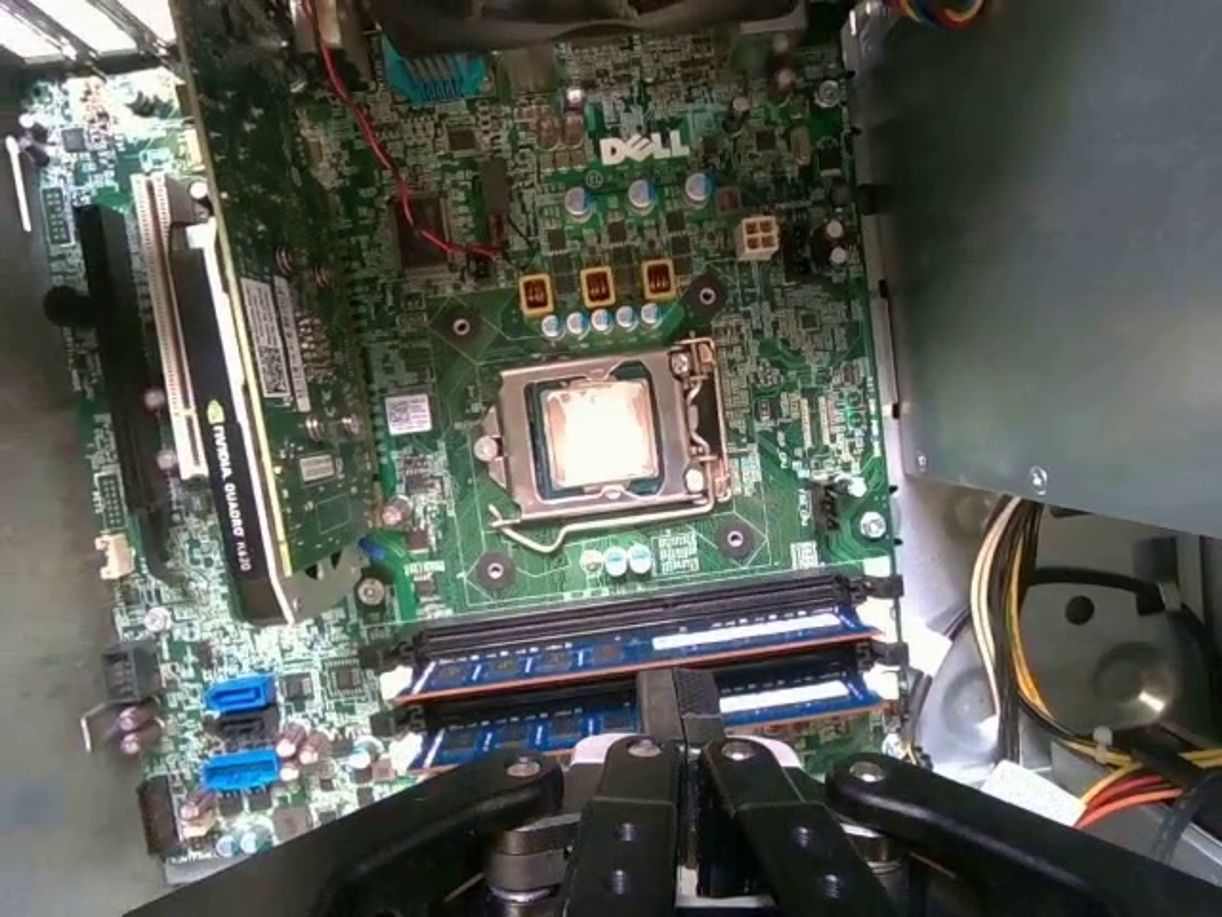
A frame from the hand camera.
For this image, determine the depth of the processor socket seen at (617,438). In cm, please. 22.8 cm
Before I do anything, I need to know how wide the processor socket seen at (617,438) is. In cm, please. 5.2 cm
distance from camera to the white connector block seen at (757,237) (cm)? 21.9 cm
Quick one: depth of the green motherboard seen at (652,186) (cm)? 22.3 cm
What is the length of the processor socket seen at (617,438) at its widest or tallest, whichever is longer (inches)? 2.9 in
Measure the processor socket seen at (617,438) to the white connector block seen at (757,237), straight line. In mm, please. 71 mm
